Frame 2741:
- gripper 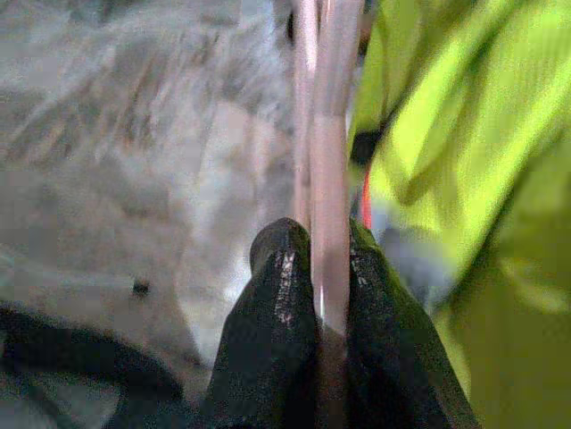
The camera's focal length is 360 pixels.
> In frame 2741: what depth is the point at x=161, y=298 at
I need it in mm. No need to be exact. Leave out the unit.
767
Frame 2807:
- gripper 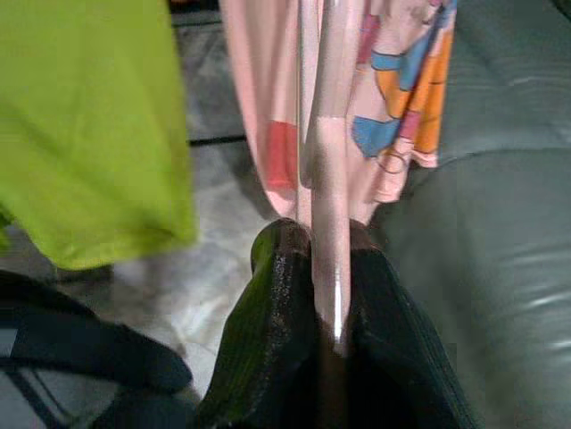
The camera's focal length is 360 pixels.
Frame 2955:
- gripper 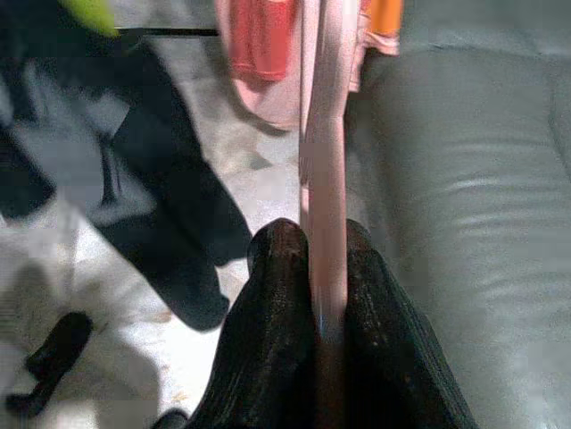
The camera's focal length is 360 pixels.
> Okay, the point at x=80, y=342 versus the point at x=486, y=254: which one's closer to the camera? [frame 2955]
point at x=486, y=254
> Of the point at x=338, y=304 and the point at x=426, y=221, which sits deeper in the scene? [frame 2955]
point at x=426, y=221
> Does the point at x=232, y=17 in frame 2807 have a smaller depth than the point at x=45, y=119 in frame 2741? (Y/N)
Y
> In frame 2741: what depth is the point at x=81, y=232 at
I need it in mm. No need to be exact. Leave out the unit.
862
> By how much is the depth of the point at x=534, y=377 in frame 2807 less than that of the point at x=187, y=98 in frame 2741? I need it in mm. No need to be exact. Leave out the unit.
766
